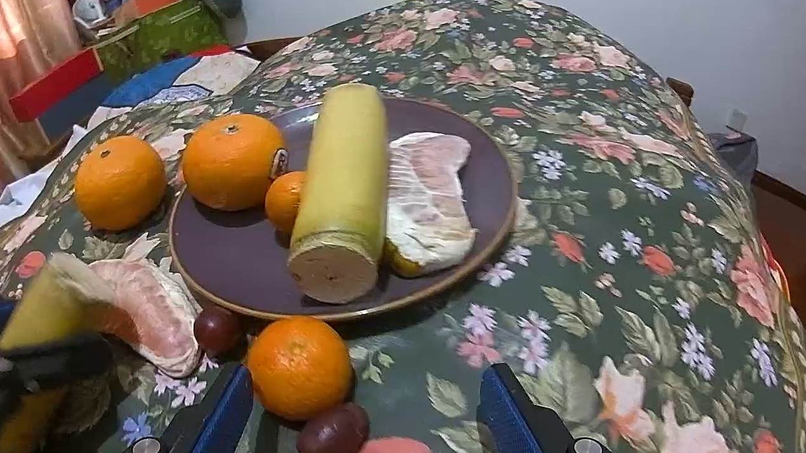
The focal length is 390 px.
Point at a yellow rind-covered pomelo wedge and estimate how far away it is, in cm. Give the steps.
Pixel: (341, 183)
Edges: (302, 185), (386, 201)
Apparent span = sqrt((386 - 302)^2 + (201 - 185)^2) = 86 px
Real span: about 3.5 cm
Depth = focal length * real span / apparent span = 390 * 3.5 / 86 = 15.9 cm
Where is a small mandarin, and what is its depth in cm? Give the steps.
Pixel: (286, 199)
Edges: (276, 229), (288, 173)
Apparent span = sqrt((288 - 276)^2 + (229 - 173)^2) = 57 px
Real span: about 2.8 cm
Depth = focal length * real span / apparent span = 390 * 2.8 / 57 = 19.2 cm
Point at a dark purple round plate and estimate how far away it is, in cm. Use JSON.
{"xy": [237, 259], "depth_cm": 19.2}
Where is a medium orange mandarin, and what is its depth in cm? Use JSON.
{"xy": [300, 367], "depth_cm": 12.1}
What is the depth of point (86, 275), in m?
0.128
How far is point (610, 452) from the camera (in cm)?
6.7
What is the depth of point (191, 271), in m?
0.175
